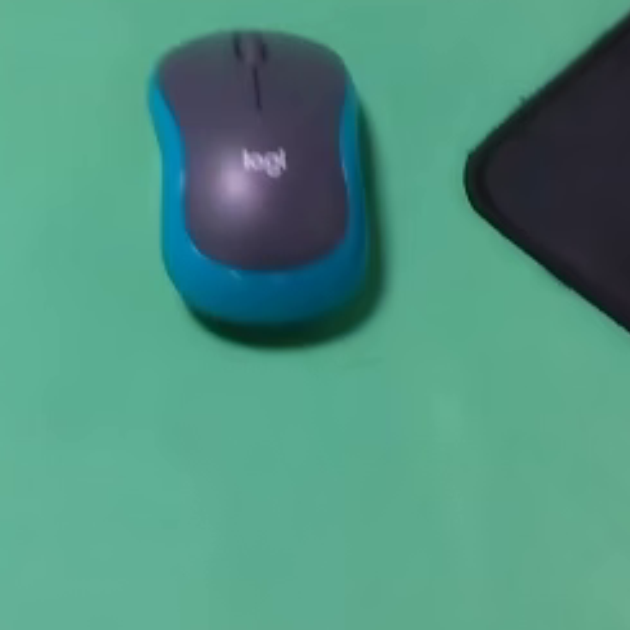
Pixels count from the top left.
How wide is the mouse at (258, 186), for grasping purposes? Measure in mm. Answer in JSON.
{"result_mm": 55}
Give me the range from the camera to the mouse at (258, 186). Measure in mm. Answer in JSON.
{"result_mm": 403}
